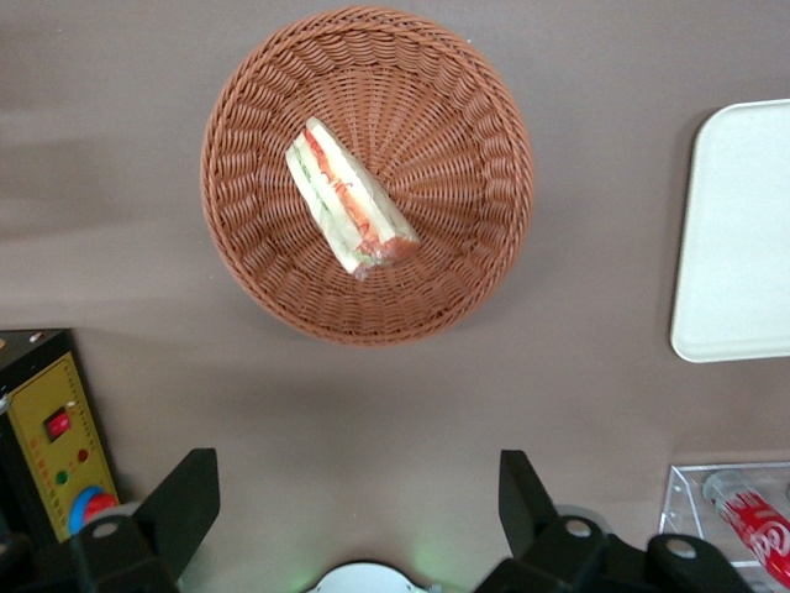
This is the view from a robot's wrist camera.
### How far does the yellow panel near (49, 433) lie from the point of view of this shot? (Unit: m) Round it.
Somewhere near 0.49 m.

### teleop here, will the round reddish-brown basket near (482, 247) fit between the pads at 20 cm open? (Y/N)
N

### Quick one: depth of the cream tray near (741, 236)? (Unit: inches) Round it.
19 in from the camera.

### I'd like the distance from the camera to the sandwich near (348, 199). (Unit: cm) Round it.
Depth: 38 cm.

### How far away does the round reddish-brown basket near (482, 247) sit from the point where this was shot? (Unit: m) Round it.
0.47 m from the camera.

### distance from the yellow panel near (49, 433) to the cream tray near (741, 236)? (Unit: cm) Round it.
Close to 74 cm.

